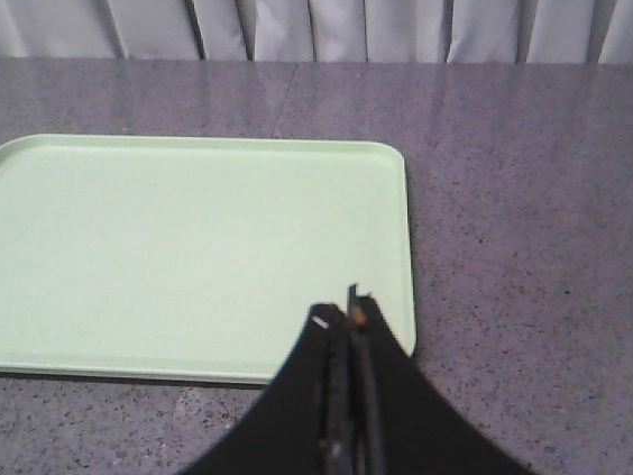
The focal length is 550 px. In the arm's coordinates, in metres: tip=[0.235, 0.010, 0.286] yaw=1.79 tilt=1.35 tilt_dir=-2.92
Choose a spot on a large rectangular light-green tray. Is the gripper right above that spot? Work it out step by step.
Large rectangular light-green tray: at (144, 256)
Going straight down, the gripper lands: below the picture
Gap right in the picture ≈ -0.150 m
Gap up in the picture ≈ 0.229 m
Picture right, in the arm's axes = (cos(yaw), sin(yaw)) = (cos(1.79), sin(1.79)) = (-0.217, 0.976)
Picture up, in the arm's axes = (-sin(yaw), cos(yaw)) = (-0.976, -0.217)
Move = gap right * picture right + gap up * picture up = -0.150 * (-0.217, 0.976) + 0.229 * (-0.976, -0.217) = (-0.191, -0.196) m
Goal = tip + move = (0.235, 0.010) + (-0.191, -0.196) = (0.044, -0.186) m
Distance to move = sqrt((-0.191)^2 + (-0.196)^2) = 0.274 m
Lined up (within 0.02 m)? 0.274 >= 0.02, so no
